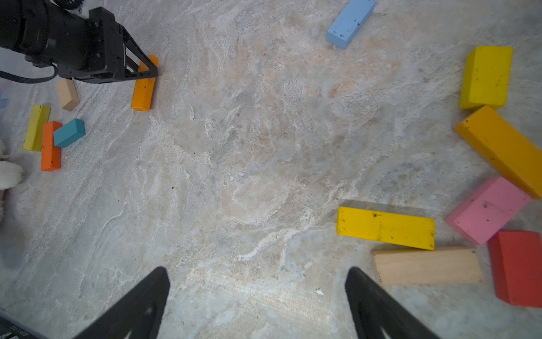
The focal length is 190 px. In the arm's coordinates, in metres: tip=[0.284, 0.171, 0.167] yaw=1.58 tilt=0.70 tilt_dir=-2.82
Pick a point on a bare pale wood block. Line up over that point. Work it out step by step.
Bare pale wood block: at (447, 265)
Spot straight below the gripper: (291, 236)
Gap right in the picture ≈ 0.157 m
Gap up in the picture ≈ -0.019 m
Picture right, in the arm's axes = (cos(yaw), sin(yaw)) = (cos(1.58), sin(1.58)) = (-0.009, 1.000)
Picture up, in the arm's axes = (-sin(yaw), cos(yaw)) = (-1.000, -0.009)
Move = gap right × picture right + gap up × picture up = 0.157 × (-0.009, 1.000) + (-0.019) × (-1.000, -0.009) = (0.018, 0.157) m
New position = tip + move = (0.284, 0.171) + (0.018, 0.157) = (0.302, 0.328) m
Distance to move = √(0.018² + 0.157²) = 0.158 m
Lined up already (within 0.02 m)? 0.158 ≥ 0.02, so no
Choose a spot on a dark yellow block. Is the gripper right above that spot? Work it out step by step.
Dark yellow block: at (142, 98)
Spot straight below the gripper: (291, 236)
Gap right in the picture ≈ -0.238 m
Gap up in the picture ≈ 0.201 m
Picture right, in the arm's axes = (cos(yaw), sin(yaw)) = (cos(1.58), sin(1.58)) = (-0.009, 1.000)
Picture up, in the arm's axes = (-sin(yaw), cos(yaw)) = (-1.000, -0.009)
Move = gap right × picture right + gap up × picture up = -0.238 × (-0.009, 1.000) + 0.201 × (-1.000, -0.009) = (-0.199, -0.240) m
New position = tip + move = (0.284, 0.171) + (-0.199, -0.240) = (0.085, -0.069) m
Distance to move = √((-0.199)² + (-0.240)²) = 0.312 m
Lined up (within 0.02 m)? 0.312 ≥ 0.02, so no
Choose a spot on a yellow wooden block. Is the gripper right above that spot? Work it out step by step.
Yellow wooden block: at (484, 89)
Spot straight below the gripper: (291, 236)
Gap right in the picture ≈ 0.212 m
Gap up in the picture ≈ 0.149 m
Picture right, in the arm's axes = (cos(yaw), sin(yaw)) = (cos(1.58), sin(1.58)) = (-0.009, 1.000)
Picture up, in the arm's axes = (-sin(yaw), cos(yaw)) = (-1.000, -0.009)
Move = gap right × picture right + gap up × picture up = 0.212 × (-0.009, 1.000) + 0.149 × (-1.000, -0.009) = (-0.151, 0.211) m
New position = tip + move = (0.284, 0.171) + (-0.151, 0.211) = (0.133, 0.382) m
Distance to move = √((-0.151)² + 0.211²) = 0.259 m
Lined up (within 0.02 m)? 0.259 ≥ 0.02, so no
